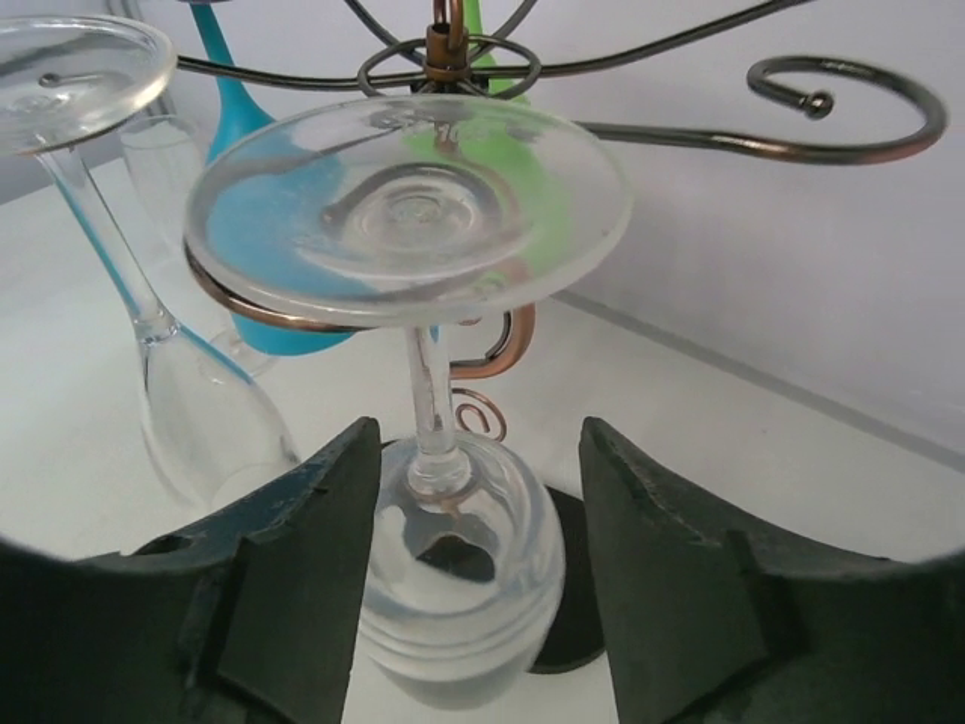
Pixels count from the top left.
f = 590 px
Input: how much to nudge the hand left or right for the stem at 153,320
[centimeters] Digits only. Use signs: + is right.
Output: -10.7
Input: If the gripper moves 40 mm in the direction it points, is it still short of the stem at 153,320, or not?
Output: yes
